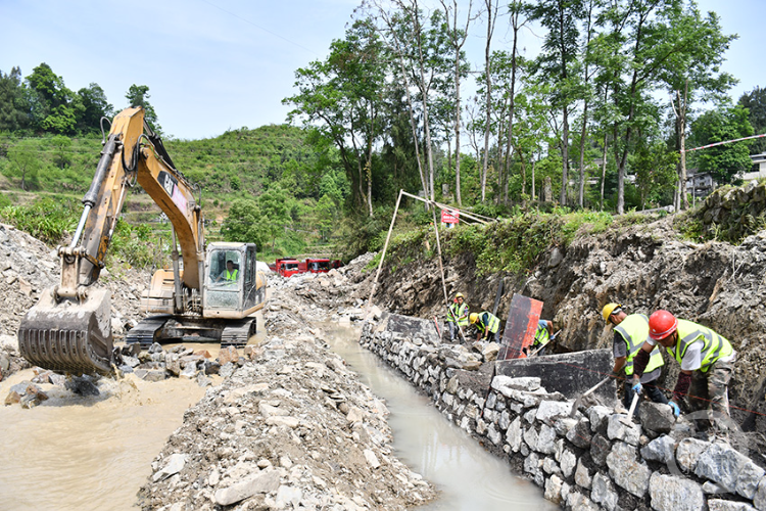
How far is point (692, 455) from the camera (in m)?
3.605
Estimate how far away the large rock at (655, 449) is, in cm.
383.0
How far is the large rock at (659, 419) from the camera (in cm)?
392.8
